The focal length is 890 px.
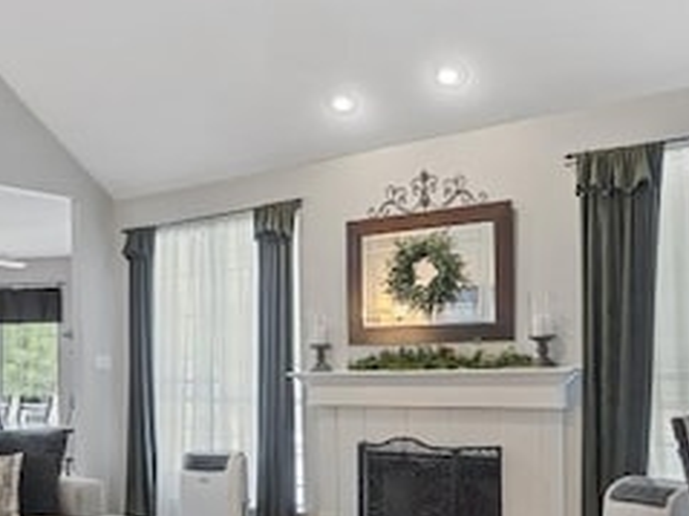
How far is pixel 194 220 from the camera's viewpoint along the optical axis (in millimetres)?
6763

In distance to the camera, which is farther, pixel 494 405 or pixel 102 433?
pixel 102 433

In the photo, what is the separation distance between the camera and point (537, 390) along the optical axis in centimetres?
506

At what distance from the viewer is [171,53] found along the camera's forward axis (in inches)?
221

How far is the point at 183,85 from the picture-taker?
5.85m

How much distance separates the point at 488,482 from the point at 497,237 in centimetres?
143

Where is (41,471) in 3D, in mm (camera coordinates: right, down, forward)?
(-1670, 1176, 4691)

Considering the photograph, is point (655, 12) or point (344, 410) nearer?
point (655, 12)

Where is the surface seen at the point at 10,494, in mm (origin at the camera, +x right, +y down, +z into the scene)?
(-1785, 1261, 4512)

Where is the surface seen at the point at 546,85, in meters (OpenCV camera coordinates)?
(1.08, -0.94, 5.18)

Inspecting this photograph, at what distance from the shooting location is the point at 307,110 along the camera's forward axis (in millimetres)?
5832

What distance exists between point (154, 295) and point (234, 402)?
1155mm

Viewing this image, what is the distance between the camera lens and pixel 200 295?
266 inches

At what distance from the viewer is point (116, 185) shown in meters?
7.06

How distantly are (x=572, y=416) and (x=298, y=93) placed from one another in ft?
8.30

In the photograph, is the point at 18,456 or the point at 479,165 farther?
the point at 479,165

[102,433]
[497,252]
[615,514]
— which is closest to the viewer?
[615,514]

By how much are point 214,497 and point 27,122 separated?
3014mm

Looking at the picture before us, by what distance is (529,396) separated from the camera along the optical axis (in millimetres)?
5092

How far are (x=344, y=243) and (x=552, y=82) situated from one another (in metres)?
1.69

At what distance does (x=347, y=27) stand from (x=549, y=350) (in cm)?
214

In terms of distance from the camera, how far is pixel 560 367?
16.9 ft

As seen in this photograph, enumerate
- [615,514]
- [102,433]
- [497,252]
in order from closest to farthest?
1. [615,514]
2. [497,252]
3. [102,433]
